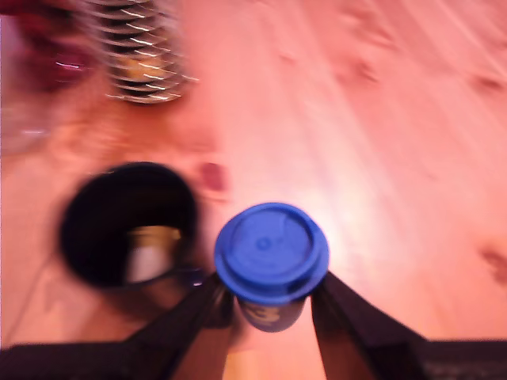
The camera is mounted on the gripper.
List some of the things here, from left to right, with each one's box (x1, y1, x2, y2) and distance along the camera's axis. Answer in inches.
- dark red object: [0, 0, 93, 89], 15.7 in
- black cup: [59, 162, 200, 288], 9.1 in
- silver wire spiral holder: [78, 0, 189, 104], 13.2 in

